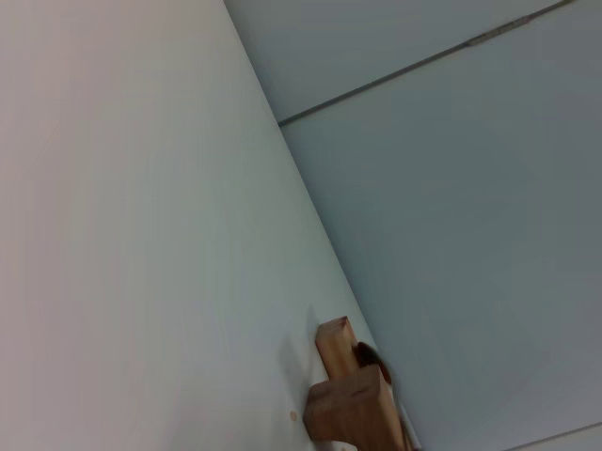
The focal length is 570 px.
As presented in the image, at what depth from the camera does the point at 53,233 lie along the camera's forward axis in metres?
0.101

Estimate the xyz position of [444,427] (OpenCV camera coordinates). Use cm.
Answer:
(15.0, 20.0, 57.8)

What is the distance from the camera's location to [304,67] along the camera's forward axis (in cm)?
44.9

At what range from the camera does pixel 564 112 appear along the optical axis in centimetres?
45.7

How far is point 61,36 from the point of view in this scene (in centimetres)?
13.5

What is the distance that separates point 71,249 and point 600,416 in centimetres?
60.4

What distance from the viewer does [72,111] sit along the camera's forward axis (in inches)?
4.94

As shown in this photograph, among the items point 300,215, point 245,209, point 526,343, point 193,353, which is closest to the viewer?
point 193,353

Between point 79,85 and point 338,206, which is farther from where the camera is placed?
point 338,206

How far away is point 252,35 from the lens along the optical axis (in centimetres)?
44.1

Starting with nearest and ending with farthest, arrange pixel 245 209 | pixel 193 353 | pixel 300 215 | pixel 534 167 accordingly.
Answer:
pixel 193 353 < pixel 245 209 < pixel 300 215 < pixel 534 167

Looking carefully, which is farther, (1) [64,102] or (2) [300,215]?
(2) [300,215]

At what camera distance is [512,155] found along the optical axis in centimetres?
47.1

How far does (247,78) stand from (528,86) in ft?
0.725

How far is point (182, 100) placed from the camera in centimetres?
21.1

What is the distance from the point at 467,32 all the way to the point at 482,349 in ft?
0.941

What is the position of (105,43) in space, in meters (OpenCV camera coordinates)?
(-0.052, -0.051, 0.159)

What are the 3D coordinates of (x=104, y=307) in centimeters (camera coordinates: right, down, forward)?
(-3.6, 1.5, 10.8)

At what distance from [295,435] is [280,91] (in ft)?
1.062

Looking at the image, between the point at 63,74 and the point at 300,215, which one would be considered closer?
the point at 63,74

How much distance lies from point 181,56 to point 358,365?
0.517 ft

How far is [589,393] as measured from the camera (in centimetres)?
55.8

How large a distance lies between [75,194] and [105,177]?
0.016 m
